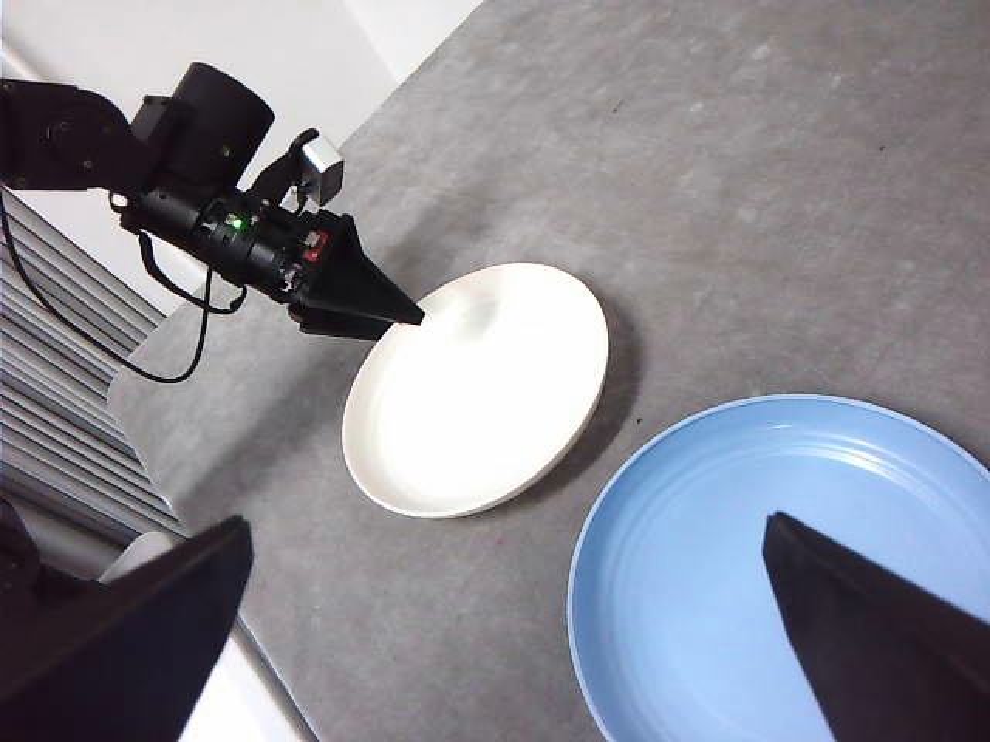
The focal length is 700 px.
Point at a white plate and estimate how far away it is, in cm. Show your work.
Location: (469, 401)
Edges: (365, 490), (590, 294)
Size in the image = √((590 − 365)² + (490 − 294)²) = 298 px
True size ≈ 19.2 cm
Distance = focal length × true size / size in the image = 700 × 19.2 / 298 = 45.1 cm
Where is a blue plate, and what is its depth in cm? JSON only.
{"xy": [682, 656], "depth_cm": 32.5}
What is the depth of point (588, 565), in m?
0.352
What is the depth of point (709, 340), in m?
0.426
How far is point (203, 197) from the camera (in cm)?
41.2
